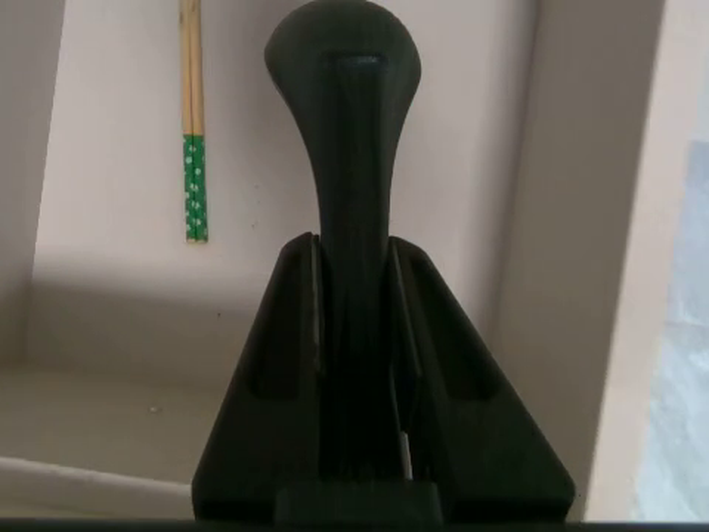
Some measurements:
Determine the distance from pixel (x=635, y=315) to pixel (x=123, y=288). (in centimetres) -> Around 31.1 centimeters
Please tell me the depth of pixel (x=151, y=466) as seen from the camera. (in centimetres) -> Around 21.0 centimeters
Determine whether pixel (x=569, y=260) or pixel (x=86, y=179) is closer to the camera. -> Pixel (x=569, y=260)
